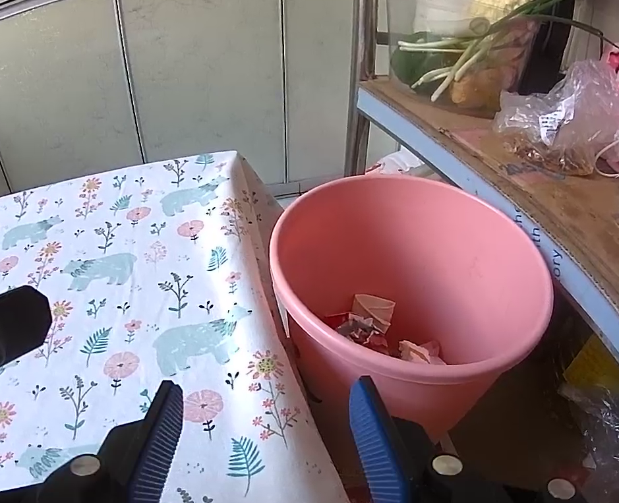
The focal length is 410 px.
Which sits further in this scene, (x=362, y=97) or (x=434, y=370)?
(x=362, y=97)

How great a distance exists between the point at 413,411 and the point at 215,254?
182mm

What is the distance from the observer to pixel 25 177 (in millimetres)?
885

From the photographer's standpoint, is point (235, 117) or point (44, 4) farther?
point (235, 117)

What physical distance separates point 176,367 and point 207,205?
16.6 cm

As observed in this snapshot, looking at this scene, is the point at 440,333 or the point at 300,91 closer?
the point at 440,333

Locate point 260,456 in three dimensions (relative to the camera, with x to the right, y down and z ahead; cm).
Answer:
(-2.2, 9.8, 17.6)

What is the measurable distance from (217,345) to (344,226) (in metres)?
0.194

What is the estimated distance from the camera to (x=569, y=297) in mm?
297

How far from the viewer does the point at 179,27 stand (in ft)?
2.723

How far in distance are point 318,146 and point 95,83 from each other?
645 mm

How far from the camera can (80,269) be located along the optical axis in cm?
28.8

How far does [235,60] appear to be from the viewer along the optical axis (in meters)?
0.933

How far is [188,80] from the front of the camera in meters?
0.922

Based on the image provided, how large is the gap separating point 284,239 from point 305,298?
9.7cm

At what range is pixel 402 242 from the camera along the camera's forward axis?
414 mm

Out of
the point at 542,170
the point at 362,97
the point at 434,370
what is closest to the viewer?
the point at 434,370

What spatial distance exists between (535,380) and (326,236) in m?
0.468

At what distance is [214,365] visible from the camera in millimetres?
224

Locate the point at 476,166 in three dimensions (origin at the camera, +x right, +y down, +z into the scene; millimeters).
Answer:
(169, -87, 380)

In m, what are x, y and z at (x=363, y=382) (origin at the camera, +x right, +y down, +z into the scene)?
(0.016, 0.038, 0.113)

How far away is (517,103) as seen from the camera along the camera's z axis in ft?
1.174

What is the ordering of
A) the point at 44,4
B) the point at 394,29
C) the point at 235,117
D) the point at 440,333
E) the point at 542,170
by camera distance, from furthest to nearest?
the point at 235,117 > the point at 44,4 > the point at 394,29 > the point at 440,333 > the point at 542,170
